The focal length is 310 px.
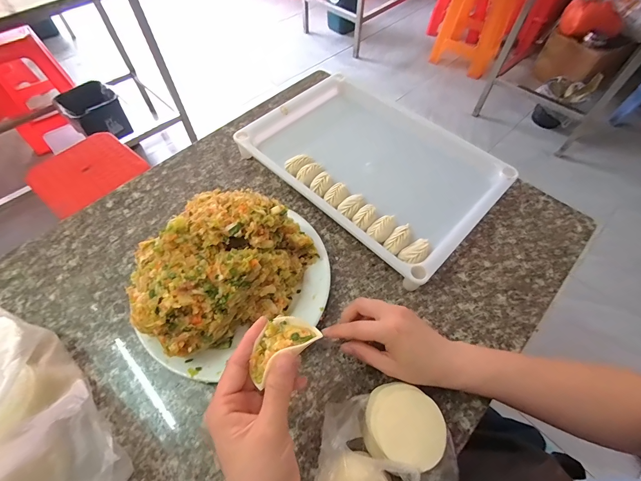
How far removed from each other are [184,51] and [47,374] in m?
2.465

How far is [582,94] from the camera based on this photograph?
154.4cm

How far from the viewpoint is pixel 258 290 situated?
1.176ft

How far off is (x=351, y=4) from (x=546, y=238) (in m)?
2.072

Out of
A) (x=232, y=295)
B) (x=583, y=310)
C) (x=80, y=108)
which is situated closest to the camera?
(x=232, y=295)

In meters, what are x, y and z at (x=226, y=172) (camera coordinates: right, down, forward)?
(-0.160, -0.116, 0.535)

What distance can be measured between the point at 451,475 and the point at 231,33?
2794 millimetres

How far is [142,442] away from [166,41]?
2666mm

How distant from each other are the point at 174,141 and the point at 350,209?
1554 millimetres

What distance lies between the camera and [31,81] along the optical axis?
1.741 metres

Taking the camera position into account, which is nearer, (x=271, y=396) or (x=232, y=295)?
(x=271, y=396)

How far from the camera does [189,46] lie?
2.272 meters

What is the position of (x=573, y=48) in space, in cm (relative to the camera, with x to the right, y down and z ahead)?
(130.9, -99.5, 162.7)

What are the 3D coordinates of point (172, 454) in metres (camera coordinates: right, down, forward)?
(-0.157, 0.226, 0.332)

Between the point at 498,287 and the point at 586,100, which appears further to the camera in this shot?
the point at 586,100

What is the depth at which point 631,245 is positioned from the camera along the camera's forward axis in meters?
1.334

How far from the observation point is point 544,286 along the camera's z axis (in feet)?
1.403

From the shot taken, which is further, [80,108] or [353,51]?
[353,51]

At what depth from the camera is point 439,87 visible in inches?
70.04

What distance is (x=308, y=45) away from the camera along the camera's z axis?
2143 millimetres

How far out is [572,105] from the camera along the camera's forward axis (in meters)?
1.479

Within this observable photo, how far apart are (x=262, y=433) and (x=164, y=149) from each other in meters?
1.767

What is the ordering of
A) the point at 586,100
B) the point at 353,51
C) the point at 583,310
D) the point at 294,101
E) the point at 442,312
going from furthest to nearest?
the point at 353,51, the point at 586,100, the point at 583,310, the point at 294,101, the point at 442,312
